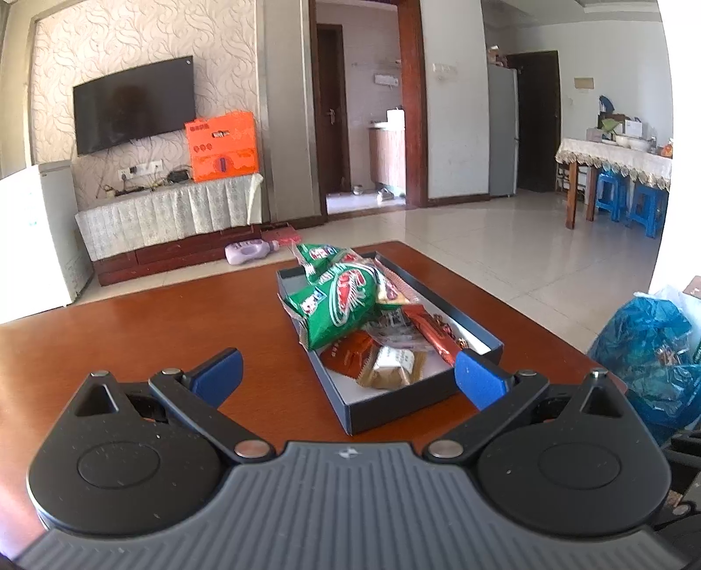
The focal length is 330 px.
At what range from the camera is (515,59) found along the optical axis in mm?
3437

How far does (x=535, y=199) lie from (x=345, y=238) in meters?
2.508

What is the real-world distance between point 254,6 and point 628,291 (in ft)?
9.749

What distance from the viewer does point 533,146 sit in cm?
365.6

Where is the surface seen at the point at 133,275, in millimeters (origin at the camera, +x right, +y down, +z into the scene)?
(-1351, -9, 1714)

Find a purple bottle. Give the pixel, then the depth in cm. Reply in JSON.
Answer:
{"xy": [249, 252], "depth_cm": 181.6}

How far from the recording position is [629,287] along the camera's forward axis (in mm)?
1284

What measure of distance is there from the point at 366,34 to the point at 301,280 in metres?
3.839

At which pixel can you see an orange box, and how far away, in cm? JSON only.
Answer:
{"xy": [221, 146], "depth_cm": 164.5}

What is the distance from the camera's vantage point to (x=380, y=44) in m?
3.146

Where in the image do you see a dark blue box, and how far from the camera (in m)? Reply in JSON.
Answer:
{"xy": [386, 410], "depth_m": 0.263}

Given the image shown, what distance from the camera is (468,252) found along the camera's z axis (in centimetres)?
181.5

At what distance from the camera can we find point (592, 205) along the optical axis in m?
2.346

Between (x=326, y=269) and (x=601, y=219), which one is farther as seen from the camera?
(x=601, y=219)

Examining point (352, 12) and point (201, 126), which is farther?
point (352, 12)

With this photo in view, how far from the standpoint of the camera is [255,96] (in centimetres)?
195.7

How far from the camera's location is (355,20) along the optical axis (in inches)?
114.95

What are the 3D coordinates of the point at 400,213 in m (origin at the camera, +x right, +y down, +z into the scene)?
(0.428, -0.537, 2.691)

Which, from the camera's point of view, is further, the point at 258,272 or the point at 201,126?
the point at 201,126

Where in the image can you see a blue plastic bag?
(648,350)

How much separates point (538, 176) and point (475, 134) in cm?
163.6

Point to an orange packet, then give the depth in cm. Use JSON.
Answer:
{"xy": [350, 358], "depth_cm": 33.4}

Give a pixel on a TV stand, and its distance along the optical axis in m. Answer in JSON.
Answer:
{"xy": [171, 215], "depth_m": 1.676}
